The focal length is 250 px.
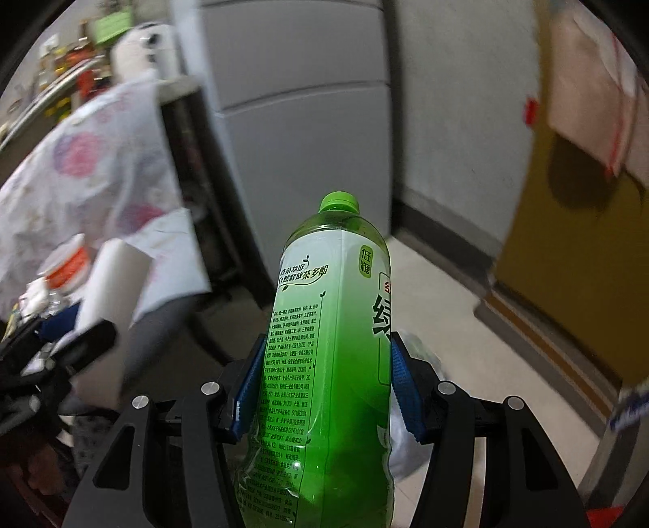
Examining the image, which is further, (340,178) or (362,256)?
(340,178)

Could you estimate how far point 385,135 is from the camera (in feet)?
2.212

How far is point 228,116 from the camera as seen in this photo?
0.410m

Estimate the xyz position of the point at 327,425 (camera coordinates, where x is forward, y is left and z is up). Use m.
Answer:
(0.070, 0.000, -0.048)

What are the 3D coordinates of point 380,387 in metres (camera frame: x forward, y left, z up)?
(0.085, -0.020, -0.041)

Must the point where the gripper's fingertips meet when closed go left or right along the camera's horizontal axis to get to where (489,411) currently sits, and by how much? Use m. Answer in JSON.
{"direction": "right", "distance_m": 0.055}

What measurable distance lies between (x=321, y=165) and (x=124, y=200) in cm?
49.4

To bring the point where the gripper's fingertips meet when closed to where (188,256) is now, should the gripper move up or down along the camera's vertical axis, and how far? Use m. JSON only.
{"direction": "up", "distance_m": 0.063}

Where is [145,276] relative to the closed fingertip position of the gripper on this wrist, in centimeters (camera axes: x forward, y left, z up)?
(14.2, 24.4, 3.7)

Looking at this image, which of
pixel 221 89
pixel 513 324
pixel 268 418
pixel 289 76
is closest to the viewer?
pixel 268 418

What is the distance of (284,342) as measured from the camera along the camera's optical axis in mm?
95

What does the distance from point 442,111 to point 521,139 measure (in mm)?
255

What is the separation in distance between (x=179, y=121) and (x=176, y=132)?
32 mm

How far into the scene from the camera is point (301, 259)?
4.59 inches

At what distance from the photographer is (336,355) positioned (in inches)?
3.35

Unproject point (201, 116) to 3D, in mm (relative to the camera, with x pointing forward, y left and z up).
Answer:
(488, 323, 414)

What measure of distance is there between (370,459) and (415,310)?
72.8cm

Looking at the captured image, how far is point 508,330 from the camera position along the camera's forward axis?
63.1 cm

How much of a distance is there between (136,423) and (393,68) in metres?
0.943

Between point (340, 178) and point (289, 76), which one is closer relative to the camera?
point (289, 76)

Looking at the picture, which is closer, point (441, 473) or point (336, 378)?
point (441, 473)

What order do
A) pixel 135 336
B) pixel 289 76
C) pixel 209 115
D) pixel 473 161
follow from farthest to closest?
1. pixel 473 161
2. pixel 209 115
3. pixel 289 76
4. pixel 135 336

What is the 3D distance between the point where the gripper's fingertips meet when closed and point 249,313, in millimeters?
735

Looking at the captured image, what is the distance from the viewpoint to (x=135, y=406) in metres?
0.054

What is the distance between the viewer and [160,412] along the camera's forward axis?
0.202 feet

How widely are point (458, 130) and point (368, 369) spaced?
0.762 meters

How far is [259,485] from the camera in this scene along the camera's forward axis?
62 mm
